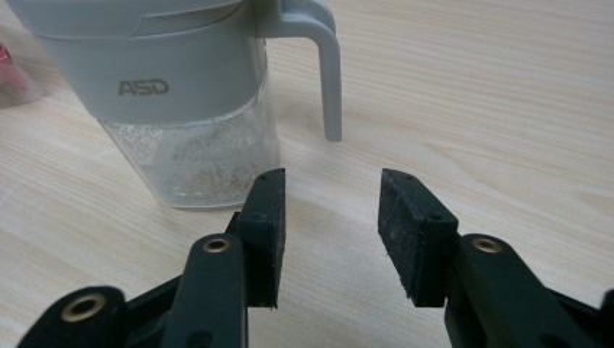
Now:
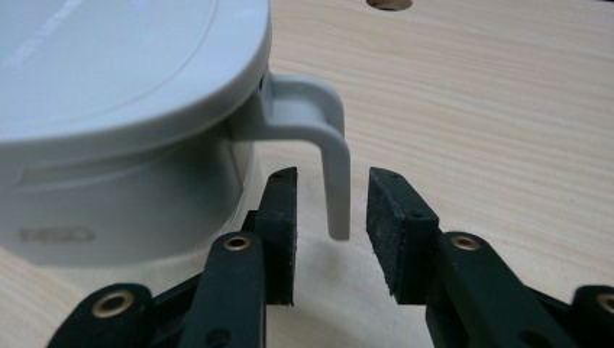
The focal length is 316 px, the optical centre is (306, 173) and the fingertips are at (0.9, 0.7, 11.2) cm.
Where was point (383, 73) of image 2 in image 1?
[371, 30]
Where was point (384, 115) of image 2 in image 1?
[372, 63]
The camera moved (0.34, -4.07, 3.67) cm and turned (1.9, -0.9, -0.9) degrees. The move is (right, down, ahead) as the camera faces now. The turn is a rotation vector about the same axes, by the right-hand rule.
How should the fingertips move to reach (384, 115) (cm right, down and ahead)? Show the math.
Match in image 1: (372, 63)
Lens distortion: small
Without the rotation = (372, 63) rotated by (-1.9, 0.9, 0.9) degrees = (378, 75)
Parallax in y = 75 - 115 = -40 px
Pixels from centre = 75 - 173 = -98 px
Depth = (focal length * move down - pixels from centre * move ahead) / parallax = (316 * (-4.07) - (-98) * 3.67) / (-40) = (-1286.12 - (-359.66)) / (-40) = -926.46 / (-40) = 23.2 cm
Right of the camera = (x - centre x) * depth / focal length = (384 - 306) * 23.2 / 316 = 5.7 cm
Down from the camera = (y - centre y) * depth / focal length = (115 - 173) * 23.2 / 316 = -4.3 cm
From the fingertips = (right, down, depth) - fingertips = (5.7, -4.3, 23.2) - (0.9, 0.7, 11.2) = (4.8, -5.0, 12.0) cm
Between the fingers? no
